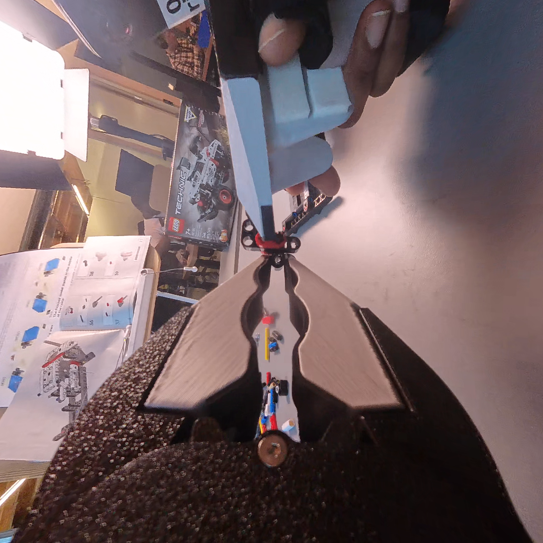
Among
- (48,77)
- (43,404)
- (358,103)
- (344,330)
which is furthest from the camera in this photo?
(48,77)

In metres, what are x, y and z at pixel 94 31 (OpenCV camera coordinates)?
(-0.100, -0.136, 0.161)

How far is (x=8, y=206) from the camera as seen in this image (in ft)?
10.719

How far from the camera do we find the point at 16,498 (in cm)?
409.9

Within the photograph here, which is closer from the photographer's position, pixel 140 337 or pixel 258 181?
pixel 258 181

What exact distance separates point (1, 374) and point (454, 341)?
63.8 centimetres

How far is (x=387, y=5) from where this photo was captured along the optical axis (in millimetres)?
130

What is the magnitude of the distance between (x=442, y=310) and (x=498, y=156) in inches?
2.99

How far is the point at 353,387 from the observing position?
66 mm

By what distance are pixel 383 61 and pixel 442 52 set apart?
0.042 metres

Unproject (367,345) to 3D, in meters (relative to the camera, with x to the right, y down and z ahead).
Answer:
(0.030, 0.024, 0.079)

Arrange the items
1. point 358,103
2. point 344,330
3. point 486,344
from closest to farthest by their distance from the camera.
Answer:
point 344,330, point 486,344, point 358,103

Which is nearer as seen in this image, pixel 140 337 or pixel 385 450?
pixel 385 450

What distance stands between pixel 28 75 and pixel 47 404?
61.0 cm

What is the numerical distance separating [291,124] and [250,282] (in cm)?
7.4

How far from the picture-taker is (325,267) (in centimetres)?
23.7

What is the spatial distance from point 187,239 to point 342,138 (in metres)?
0.435

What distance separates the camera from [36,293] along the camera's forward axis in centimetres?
49.3

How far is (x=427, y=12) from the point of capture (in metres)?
0.140

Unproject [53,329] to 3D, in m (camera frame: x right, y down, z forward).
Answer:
(-0.380, 0.104, 0.465)

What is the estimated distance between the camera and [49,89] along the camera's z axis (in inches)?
22.95

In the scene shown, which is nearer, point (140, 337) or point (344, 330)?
point (344, 330)

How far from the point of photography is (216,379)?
69mm
